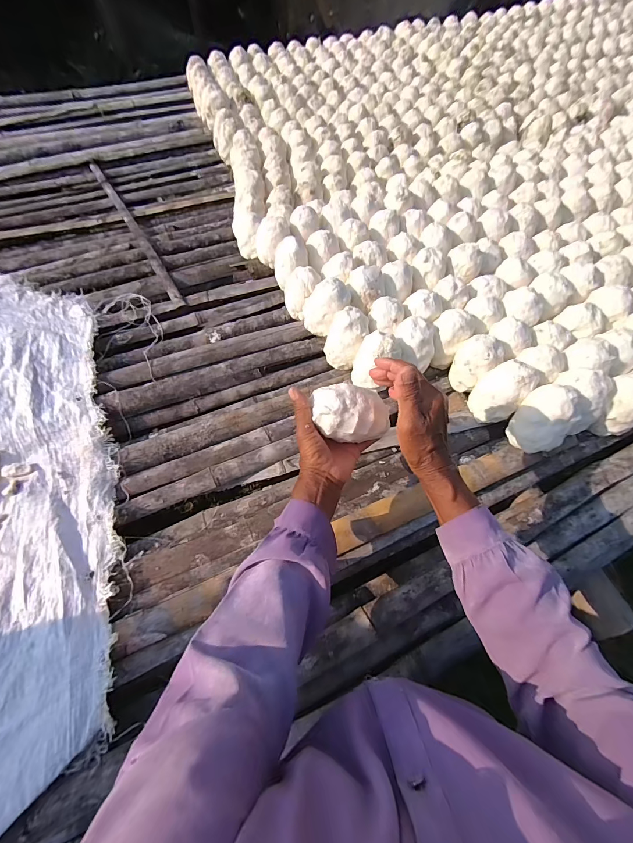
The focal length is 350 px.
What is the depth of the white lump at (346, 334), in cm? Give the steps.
Opposite edges: (360, 309), (332, 366)
Real span ≈ 12.6 cm
Apparent span = √((360 - 332)² + (366 - 309)²) = 64 px
Distance from the camera = focal length · real span / apparent span = 350 · 12.6 / 64 = 68.9 cm
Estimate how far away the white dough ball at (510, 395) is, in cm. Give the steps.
Opposite edges: (529, 365), (476, 420)
Real span ≈ 13.3 cm
Apparent span = √((529 - 476)² + (420 - 365)²) = 76 px
Distance from the camera = focal length · real span / apparent span = 350 · 13.3 / 76 = 61.2 cm
